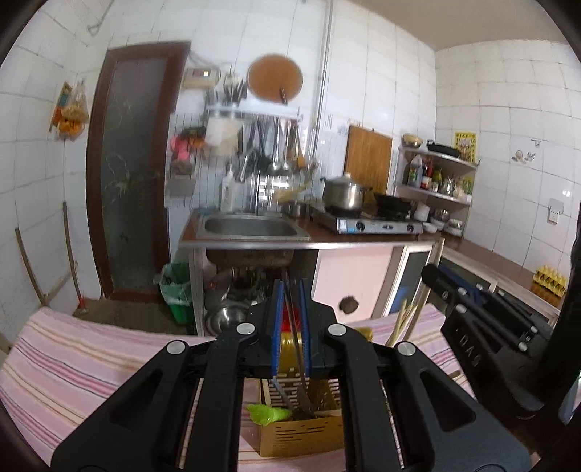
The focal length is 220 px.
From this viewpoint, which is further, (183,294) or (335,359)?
(183,294)

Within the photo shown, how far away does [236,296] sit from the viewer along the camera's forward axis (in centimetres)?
128.9

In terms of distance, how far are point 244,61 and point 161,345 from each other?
153.1cm

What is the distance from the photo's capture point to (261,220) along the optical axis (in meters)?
1.252

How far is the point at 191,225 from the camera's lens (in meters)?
1.008

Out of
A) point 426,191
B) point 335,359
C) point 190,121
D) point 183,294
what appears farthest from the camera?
point 426,191

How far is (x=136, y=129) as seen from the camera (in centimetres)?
106.2

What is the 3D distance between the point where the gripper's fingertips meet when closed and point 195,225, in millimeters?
1001

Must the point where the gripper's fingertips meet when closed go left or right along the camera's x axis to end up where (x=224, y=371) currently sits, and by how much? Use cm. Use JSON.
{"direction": "left", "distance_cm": 2.0}

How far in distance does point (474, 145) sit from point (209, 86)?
2.148 meters

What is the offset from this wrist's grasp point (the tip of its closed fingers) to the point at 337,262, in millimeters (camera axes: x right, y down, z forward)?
(242, 124, 993)

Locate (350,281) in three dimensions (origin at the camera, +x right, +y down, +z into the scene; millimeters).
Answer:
(341, 286, 1223)

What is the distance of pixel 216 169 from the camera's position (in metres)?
1.294

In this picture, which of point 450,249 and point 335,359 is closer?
point 335,359

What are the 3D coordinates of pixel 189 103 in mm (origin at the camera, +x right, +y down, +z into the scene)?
(-619, -783, 1111)

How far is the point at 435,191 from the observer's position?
60.59 inches

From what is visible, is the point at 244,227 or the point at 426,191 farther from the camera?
the point at 426,191

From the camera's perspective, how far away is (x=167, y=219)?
51.64 inches

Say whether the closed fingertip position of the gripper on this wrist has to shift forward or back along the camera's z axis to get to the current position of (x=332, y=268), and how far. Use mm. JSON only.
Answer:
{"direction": "forward", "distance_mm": 992}

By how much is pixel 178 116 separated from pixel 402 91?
1822mm

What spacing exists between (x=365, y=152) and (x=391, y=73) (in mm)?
843

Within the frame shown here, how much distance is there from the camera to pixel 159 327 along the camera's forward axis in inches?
47.50

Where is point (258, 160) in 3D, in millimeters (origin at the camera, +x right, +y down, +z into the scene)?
(-188, -410, 1246)

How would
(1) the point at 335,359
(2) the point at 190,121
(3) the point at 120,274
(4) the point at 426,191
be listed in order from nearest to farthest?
1. (1) the point at 335,359
2. (2) the point at 190,121
3. (3) the point at 120,274
4. (4) the point at 426,191

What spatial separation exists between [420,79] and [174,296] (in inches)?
106.32

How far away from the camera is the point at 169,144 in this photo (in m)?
1.157

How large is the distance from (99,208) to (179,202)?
0.636m
